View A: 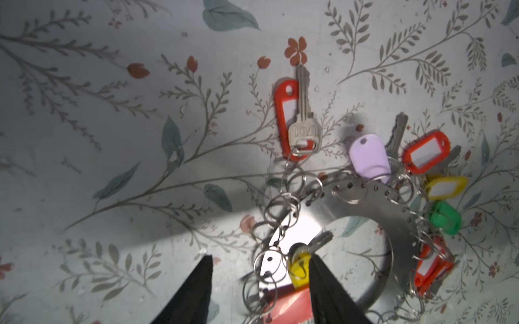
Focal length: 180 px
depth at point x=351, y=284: 6.1 inches
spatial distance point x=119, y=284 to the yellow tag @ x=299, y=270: 4.5 inches
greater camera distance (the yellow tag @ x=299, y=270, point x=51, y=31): the yellow tag @ x=299, y=270
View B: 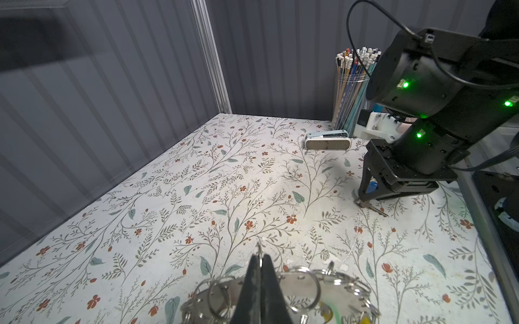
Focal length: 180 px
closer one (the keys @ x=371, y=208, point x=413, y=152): point x=413, y=152
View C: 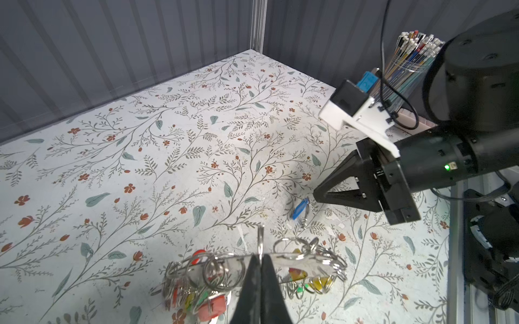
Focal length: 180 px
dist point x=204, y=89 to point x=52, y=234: 16.0 inches
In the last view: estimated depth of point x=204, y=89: 20.0 inches
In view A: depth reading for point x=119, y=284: 4.2 inches
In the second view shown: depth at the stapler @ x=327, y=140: 17.5 inches
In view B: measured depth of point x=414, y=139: 8.8 inches
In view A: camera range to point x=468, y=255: 7.6 inches
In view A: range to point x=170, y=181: 4.2 inches
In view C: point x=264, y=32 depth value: 27.9 inches
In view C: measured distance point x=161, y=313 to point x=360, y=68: 28.1 inches
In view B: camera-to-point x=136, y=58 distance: 19.7 inches
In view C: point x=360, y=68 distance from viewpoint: 22.5 inches
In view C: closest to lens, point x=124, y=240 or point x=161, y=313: point x=161, y=313
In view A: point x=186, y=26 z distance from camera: 3.9 inches
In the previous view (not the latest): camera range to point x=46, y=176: 15.4 inches
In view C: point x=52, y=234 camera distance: 9.8 inches
